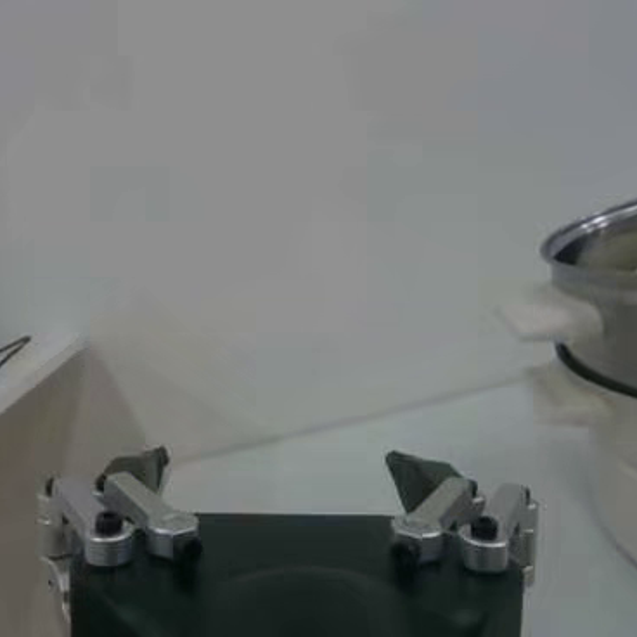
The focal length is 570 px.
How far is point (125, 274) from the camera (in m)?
0.708
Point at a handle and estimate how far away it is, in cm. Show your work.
Position in the image: (546, 315)
Edge pixels: (499, 309), (601, 317)
Apparent size = sqrt((601 - 499)**2 + (317 - 309)**2) = 102 px
Actual size ~ 6.4 cm
Distance = focal length * actual size / apparent size = 570 * 6.4 / 102 = 35.8 cm
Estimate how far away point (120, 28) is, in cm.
63.8
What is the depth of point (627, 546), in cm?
38.9
